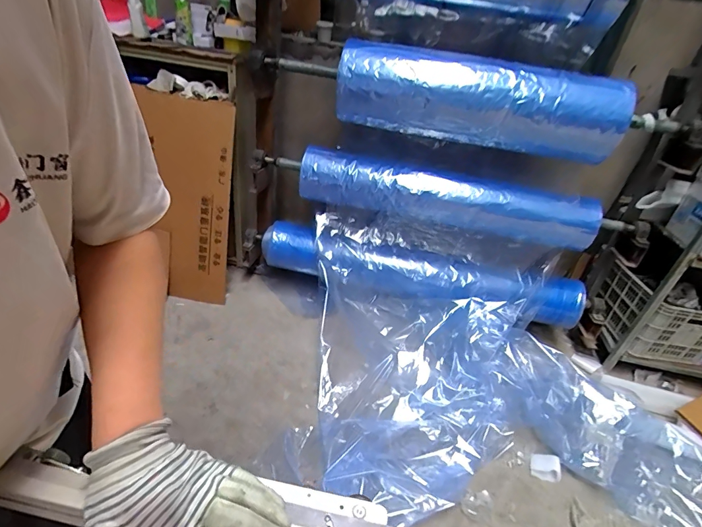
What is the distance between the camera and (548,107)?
1288 millimetres

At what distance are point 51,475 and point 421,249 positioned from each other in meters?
1.57

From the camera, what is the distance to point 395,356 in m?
1.65

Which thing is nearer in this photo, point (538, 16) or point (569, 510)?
point (569, 510)

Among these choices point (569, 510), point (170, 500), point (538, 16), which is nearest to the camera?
point (170, 500)

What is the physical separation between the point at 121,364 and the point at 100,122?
0.19 meters

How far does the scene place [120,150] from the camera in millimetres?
286

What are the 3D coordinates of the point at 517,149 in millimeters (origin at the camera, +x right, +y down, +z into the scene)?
(668, -456, 1514)

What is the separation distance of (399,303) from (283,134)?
1125mm

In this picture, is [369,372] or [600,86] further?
[369,372]

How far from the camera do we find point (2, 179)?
197 millimetres

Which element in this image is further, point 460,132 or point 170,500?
point 460,132

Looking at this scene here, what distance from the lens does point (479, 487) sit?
124.0 centimetres

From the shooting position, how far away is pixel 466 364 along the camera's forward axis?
1.57 metres

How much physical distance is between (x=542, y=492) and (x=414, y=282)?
3.003 feet

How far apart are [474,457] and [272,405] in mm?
747

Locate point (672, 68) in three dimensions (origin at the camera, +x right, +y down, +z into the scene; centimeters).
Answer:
(149.4, -90.6, 175.3)

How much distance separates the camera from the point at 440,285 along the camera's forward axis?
1.73m

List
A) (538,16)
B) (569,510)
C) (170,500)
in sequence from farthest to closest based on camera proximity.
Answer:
(538,16) → (569,510) → (170,500)

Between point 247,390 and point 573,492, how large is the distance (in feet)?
3.95

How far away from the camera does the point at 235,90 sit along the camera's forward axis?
159.4cm

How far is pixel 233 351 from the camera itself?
1.62m

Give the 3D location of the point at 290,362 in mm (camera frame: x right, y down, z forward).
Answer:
(-254, 417, 1585)
